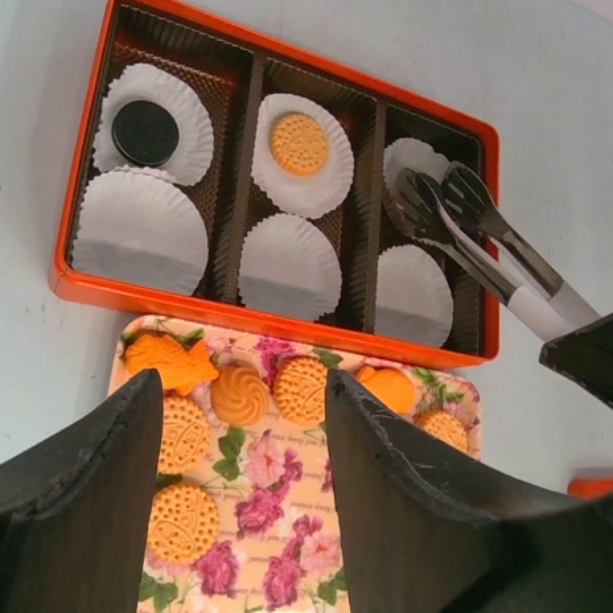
<question>Tapping the orange cookie located at 300,143 on its right side as the camera sees it: will that move the orange cookie located at 300,143 away from the black cookie located at 145,131?
A) no B) yes</question>
<answer>A) no</answer>
<question>Drawing a vertical line through the black cookie located at 145,131, how many of the orange cookie located at 300,143 and the black cookie located at 145,131 lie strictly to its left in the picture: none or one?
A) one B) none</question>
<answer>B) none</answer>
